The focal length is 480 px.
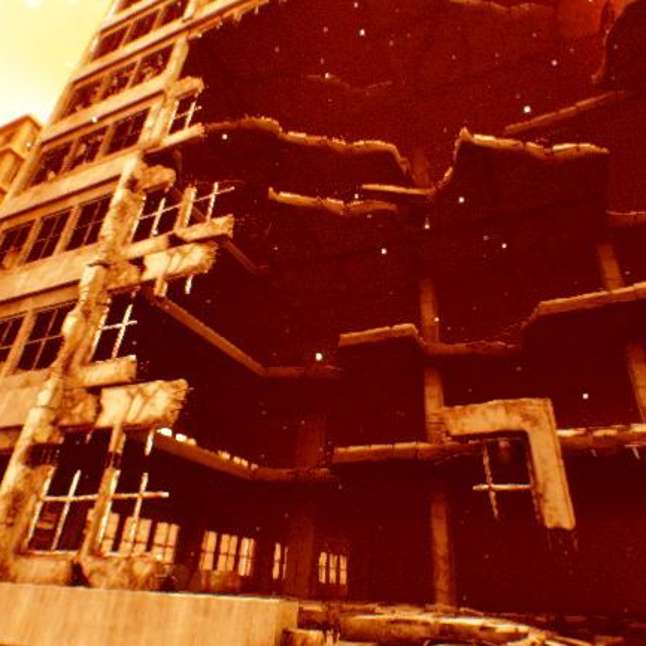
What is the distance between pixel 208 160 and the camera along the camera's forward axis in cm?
1903

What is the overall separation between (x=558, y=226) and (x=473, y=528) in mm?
11820

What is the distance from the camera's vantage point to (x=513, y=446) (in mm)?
7100

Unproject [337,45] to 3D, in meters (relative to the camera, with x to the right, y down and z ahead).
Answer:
(0.58, -10.44, 17.46)

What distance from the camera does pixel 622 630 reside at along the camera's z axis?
32.0 feet

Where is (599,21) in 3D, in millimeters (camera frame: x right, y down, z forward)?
(8109, -8846, 13314)

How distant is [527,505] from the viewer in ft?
47.9

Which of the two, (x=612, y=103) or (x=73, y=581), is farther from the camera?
(x=612, y=103)

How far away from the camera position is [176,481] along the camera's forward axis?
1414cm

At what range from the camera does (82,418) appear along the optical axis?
8.12m

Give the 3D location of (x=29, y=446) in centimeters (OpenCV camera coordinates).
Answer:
(-479, 201, 810)

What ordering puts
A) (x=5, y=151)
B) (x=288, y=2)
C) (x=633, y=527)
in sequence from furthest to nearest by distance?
1. (x=5, y=151)
2. (x=633, y=527)
3. (x=288, y=2)

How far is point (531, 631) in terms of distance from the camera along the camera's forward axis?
6.77 m

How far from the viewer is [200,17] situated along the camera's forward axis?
13916 millimetres

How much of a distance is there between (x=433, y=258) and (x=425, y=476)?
6.06m

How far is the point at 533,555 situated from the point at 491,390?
6.82 meters

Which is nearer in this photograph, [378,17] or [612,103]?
[612,103]

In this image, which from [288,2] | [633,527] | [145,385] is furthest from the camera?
[633,527]

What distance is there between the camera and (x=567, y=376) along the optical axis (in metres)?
13.5

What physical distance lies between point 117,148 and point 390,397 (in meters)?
11.7

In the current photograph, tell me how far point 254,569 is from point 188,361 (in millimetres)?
11678

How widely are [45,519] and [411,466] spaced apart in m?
27.8

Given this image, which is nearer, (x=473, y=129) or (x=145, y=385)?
(x=145, y=385)
